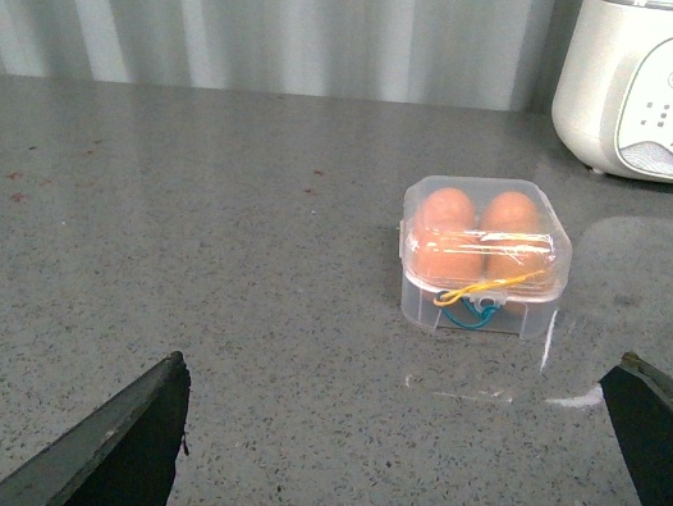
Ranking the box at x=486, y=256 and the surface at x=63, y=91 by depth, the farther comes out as the surface at x=63, y=91.
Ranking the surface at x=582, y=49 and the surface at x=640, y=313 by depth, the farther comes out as the surface at x=582, y=49.
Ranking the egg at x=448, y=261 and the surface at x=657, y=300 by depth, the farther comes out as the surface at x=657, y=300.
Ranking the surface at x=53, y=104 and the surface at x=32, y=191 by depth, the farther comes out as the surface at x=53, y=104.
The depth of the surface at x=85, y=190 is 46.5 cm.
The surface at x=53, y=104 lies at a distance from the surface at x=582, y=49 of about 65.3 cm.
